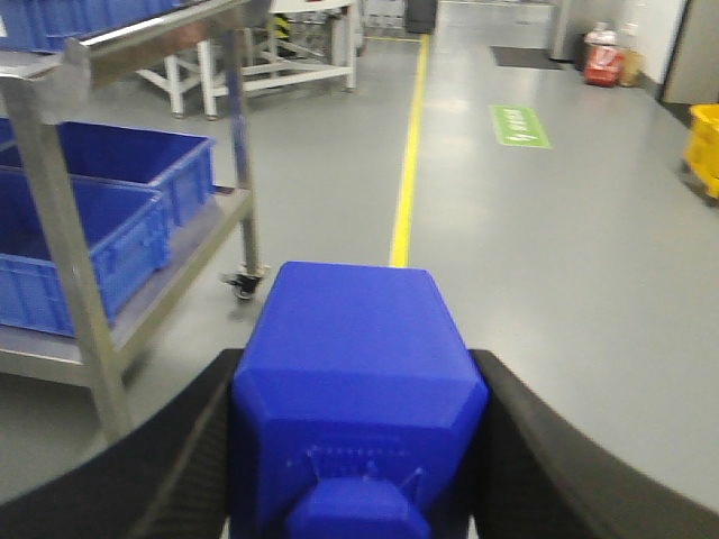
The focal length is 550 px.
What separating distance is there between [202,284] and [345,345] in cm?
178.6

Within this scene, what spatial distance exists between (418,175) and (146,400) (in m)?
1.677

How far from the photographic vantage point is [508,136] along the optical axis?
3177 mm

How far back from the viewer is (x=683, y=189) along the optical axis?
2671 millimetres

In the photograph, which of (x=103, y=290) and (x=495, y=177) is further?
(x=495, y=177)

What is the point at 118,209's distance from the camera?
4.073ft

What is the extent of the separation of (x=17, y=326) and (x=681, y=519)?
3.958 ft

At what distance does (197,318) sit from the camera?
1.677 m

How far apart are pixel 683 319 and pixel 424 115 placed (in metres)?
2.062

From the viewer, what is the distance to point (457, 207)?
2398 mm

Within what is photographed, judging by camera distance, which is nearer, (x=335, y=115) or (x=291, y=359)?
(x=291, y=359)

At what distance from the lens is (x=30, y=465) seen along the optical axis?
122.6 centimetres

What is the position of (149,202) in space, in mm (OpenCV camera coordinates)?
(-434, -100, 1154)

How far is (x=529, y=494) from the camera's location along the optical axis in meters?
0.080

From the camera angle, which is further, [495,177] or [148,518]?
[495,177]

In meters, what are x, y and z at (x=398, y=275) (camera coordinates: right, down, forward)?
(0.012, 0.008, 0.169)

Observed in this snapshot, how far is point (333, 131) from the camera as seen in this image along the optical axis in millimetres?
3123
